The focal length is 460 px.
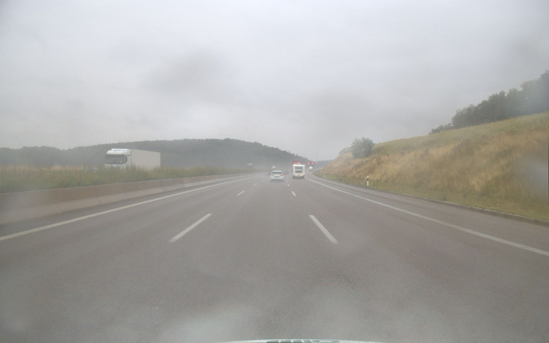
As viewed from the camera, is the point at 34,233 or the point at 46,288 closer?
the point at 46,288

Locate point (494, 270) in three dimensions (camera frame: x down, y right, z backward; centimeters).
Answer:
(150, 331, -710)

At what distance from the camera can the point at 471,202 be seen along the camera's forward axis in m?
24.8

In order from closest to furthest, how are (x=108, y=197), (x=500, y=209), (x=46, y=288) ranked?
(x=46, y=288) < (x=500, y=209) < (x=108, y=197)

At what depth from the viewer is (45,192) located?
1459 centimetres

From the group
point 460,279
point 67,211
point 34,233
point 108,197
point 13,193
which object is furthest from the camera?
point 108,197

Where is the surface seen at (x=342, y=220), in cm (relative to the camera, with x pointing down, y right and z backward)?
(153, 199, -1445)

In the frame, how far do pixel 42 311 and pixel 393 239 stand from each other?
7362mm

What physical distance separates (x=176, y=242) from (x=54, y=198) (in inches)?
290

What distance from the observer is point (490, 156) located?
99.8ft

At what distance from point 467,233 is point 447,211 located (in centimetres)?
654

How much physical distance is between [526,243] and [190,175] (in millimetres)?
34990

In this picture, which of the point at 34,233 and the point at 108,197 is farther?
the point at 108,197

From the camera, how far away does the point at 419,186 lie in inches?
1449

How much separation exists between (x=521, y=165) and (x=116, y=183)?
69.0ft

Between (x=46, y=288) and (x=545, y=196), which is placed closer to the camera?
(x=46, y=288)

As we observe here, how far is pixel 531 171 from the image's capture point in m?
23.4

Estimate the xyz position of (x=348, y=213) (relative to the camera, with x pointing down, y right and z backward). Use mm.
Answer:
(1558, 2548, -16971)

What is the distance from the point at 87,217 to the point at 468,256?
1150cm

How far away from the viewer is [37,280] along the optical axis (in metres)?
6.28

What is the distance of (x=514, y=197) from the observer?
2241 cm

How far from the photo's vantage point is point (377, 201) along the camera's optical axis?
23033 mm

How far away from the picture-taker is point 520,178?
76.2 feet
